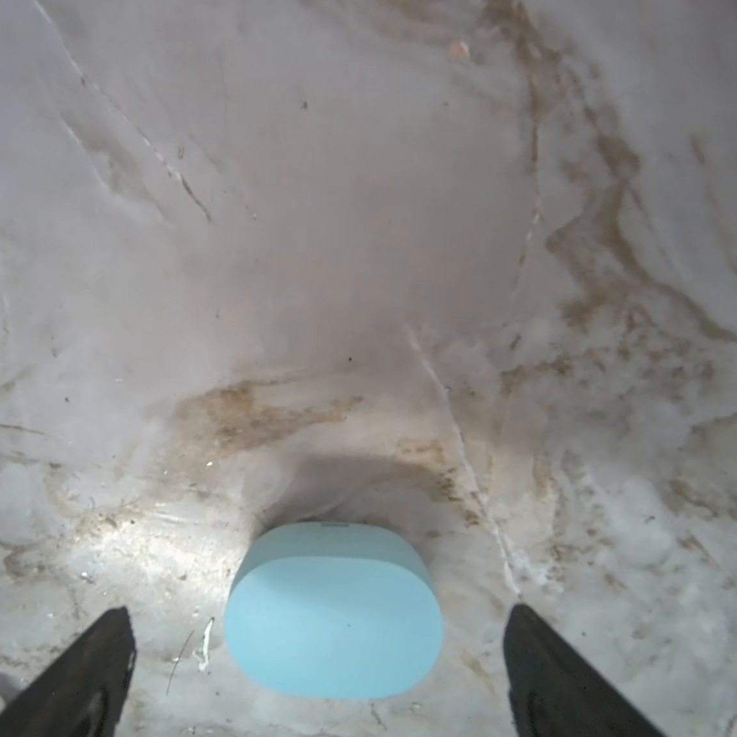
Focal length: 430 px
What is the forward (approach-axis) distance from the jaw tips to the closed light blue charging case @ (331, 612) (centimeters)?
1.4 cm
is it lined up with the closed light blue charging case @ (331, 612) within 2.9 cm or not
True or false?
True
